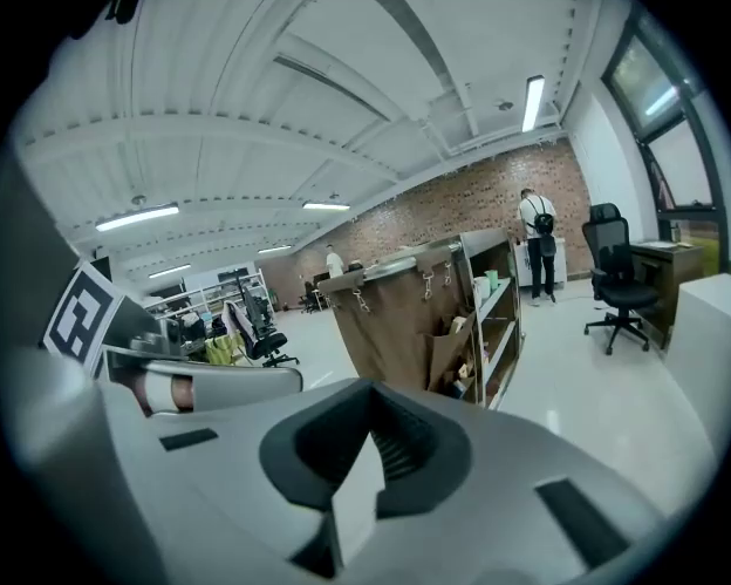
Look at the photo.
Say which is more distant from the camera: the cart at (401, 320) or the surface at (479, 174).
surface at (479, 174)
